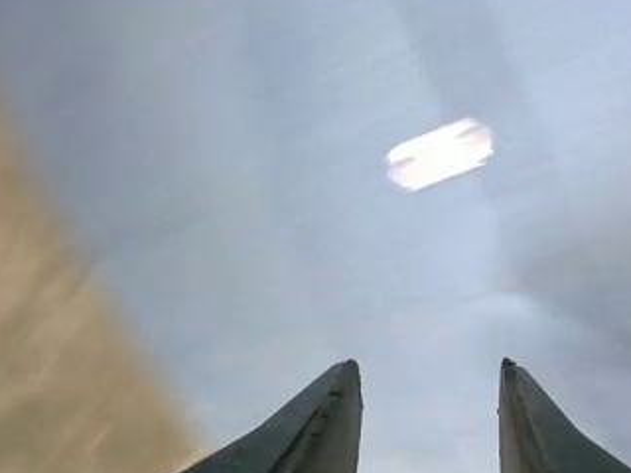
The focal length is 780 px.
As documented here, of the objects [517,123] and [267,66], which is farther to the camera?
[267,66]

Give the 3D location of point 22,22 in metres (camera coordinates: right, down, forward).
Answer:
(-0.095, -0.070, 0.281)

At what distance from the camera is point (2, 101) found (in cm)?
29.8

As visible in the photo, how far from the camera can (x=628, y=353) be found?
0.651ft

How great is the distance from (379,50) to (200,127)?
69 millimetres

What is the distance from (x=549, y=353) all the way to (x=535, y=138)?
0.201 feet

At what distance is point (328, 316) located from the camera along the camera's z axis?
25.0 cm

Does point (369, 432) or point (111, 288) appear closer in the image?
point (369, 432)

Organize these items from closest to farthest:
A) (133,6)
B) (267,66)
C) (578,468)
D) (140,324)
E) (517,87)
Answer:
(578,468) < (517,87) < (267,66) < (133,6) < (140,324)

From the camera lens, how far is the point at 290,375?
266 millimetres

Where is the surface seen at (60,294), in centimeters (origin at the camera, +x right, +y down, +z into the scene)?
(-9.6, 2.3, 31.6)

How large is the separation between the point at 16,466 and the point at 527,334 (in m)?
0.262

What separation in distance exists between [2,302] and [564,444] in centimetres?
28.7

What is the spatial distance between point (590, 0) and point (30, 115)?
0.199 metres

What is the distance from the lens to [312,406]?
11.9 centimetres

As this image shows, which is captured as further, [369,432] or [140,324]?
[140,324]

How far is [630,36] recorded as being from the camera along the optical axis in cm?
17.6

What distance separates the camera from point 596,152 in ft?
0.618

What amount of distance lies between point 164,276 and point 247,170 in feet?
0.188

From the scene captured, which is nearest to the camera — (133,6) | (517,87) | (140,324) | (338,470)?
(338,470)

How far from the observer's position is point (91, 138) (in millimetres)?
281

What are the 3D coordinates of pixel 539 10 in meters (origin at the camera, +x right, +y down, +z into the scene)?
(0.055, -0.055, 0.187)

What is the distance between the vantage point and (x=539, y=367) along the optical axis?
0.703 ft
